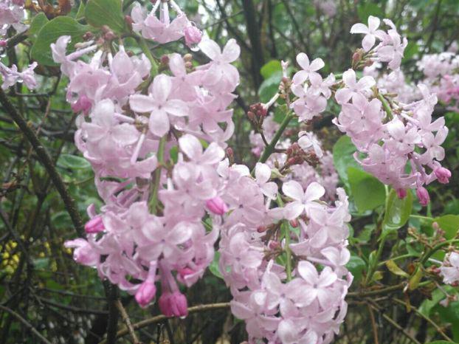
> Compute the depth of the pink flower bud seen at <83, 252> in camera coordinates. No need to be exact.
Maybe 239 millimetres.
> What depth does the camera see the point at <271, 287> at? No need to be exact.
240 millimetres.
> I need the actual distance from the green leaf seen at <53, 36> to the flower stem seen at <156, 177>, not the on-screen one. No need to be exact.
approx 95 millimetres
